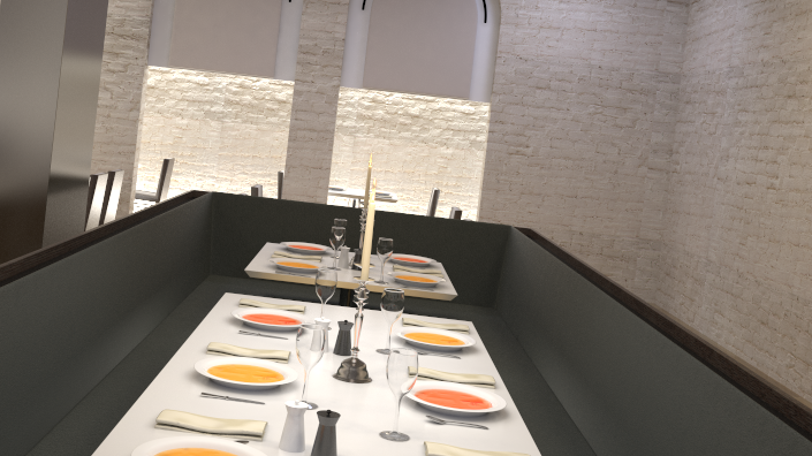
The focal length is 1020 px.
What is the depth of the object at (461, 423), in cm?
289.6
